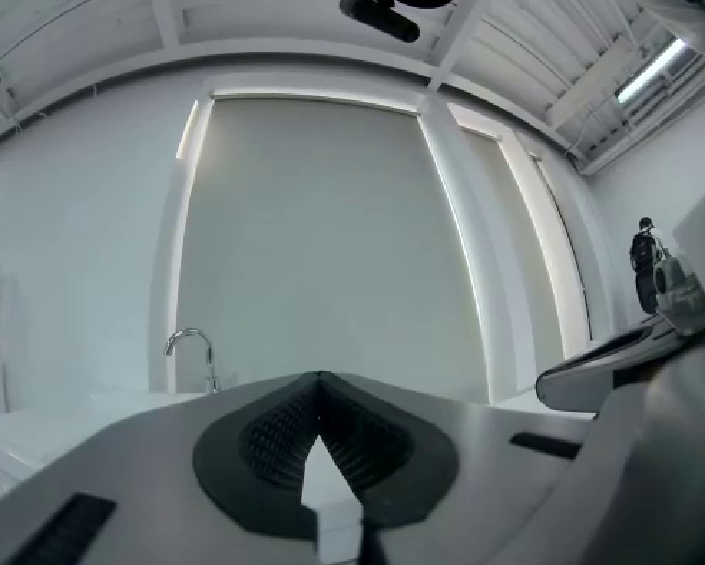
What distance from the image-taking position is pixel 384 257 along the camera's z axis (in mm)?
1023

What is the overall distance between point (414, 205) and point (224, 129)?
1163 mm

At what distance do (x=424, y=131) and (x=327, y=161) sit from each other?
861mm

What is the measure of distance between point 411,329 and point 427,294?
7.50 inches

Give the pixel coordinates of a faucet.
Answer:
(207,352)

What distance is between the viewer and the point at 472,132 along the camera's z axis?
157.2 centimetres

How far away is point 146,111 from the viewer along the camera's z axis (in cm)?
64.2

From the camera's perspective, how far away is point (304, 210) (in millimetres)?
951

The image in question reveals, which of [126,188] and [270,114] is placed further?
[270,114]

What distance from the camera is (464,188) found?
46.05 inches

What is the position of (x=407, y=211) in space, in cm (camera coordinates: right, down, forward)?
(30.2, -37.7, 112.6)

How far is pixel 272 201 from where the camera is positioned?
91.3cm

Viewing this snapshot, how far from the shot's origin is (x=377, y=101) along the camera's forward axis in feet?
4.098

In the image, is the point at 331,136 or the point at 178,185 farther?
the point at 331,136

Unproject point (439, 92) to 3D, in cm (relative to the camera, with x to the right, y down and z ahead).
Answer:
(73.0, -144.4, 130.8)

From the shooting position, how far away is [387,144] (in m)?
1.210

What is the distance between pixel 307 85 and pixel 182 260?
4.312 ft

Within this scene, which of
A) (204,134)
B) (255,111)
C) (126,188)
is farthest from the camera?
(255,111)
